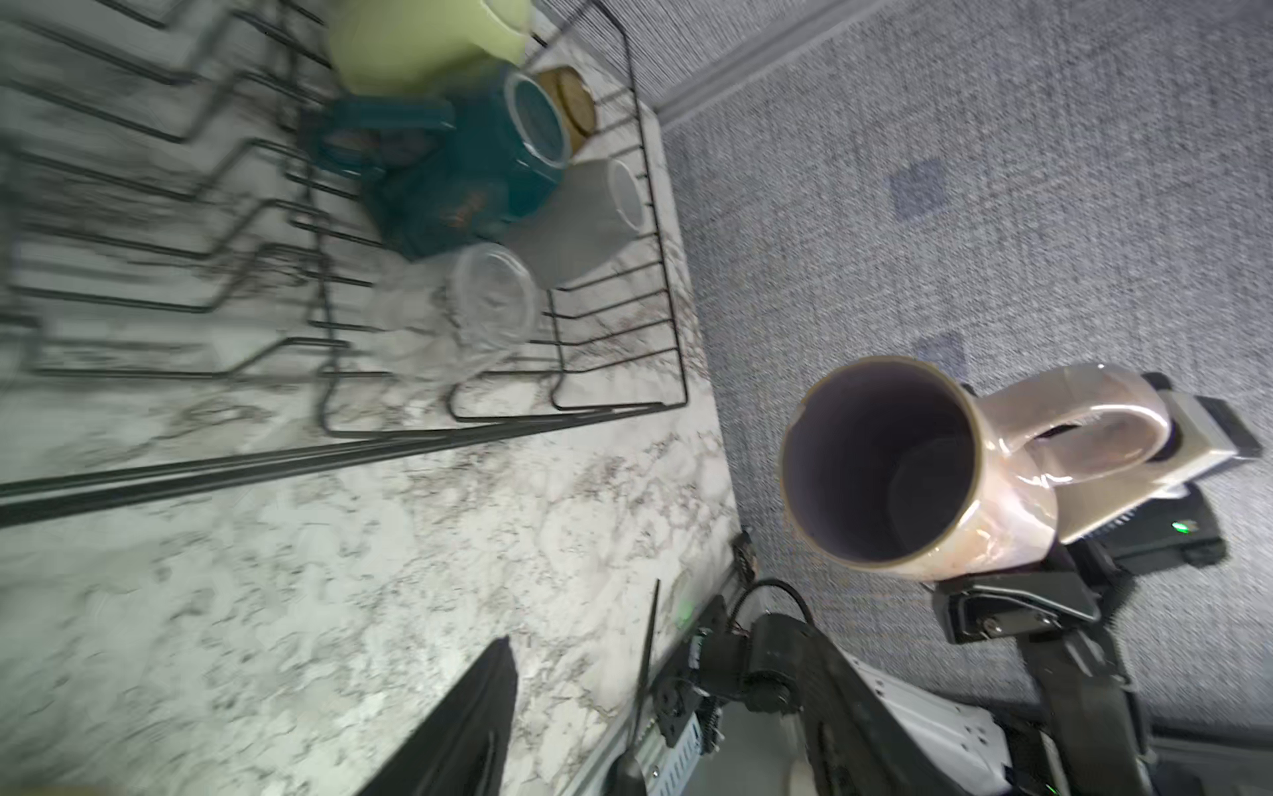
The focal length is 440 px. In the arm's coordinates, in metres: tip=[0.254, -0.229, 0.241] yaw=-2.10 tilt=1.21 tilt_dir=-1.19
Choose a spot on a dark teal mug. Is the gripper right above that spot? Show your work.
Dark teal mug: at (457, 161)
Where the gripper would land: (650, 666)
Gap right in the image ≈ 0.007 m (measured in the arm's xy plane; from this camera angle, the point appears left of the landing spot)
Gap up in the image ≈ 0.214 m
Image right, in the arm's axes = (cos(yaw), sin(yaw)) = (cos(-2.10), sin(-2.10)) = (-0.505, -0.863)
Image up, in the arm's axes = (-sin(yaw), cos(yaw)) = (0.863, -0.505)
Move = gap right × image right + gap up × image up = 0.007 × (-0.505, -0.863) + 0.214 × (0.863, -0.505) = (0.181, -0.114) m
New position = tip + move = (0.254, -0.229) + (0.181, -0.114) = (0.435, -0.343) m
Distance to move = √(0.181² + (-0.114)²) = 0.214 m
Lined up (within 0.02 m)? 0.214 ≥ 0.02, so no
